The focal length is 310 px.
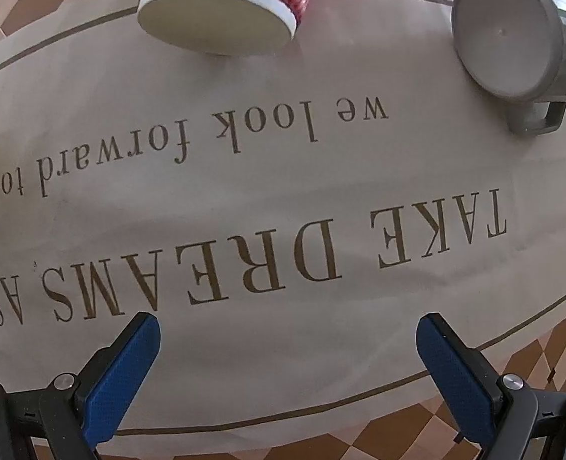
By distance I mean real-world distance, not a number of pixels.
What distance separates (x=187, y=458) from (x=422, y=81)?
10.66 inches

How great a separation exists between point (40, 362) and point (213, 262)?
5.28 inches

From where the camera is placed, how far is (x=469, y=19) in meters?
0.123

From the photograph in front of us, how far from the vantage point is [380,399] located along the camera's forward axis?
0.540 feet

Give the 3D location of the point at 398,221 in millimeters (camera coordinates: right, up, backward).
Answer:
(60, 4, -153)

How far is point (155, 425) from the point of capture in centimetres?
14.6

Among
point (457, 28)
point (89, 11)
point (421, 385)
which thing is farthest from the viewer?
point (421, 385)

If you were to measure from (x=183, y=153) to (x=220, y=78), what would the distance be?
4.0cm

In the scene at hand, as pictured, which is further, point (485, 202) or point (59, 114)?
point (485, 202)

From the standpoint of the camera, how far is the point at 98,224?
0.131 m

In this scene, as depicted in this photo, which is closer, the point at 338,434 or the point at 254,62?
the point at 254,62

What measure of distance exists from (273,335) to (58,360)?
13.1cm

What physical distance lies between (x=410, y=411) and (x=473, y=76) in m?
0.222

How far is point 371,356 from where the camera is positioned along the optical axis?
16.0cm

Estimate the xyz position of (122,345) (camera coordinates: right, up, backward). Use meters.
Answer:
(-0.051, -0.037, -0.083)

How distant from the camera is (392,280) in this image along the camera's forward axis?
0.156 metres

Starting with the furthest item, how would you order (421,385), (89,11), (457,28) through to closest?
(421,385) > (457,28) > (89,11)

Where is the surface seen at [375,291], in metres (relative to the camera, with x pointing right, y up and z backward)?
(0.049, -0.033, -0.155)

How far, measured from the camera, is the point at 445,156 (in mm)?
153

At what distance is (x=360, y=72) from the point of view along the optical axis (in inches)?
5.58

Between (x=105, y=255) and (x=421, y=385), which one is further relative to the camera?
(x=421, y=385)

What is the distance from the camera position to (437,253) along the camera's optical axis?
15.9 centimetres

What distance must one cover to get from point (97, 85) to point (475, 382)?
0.642ft
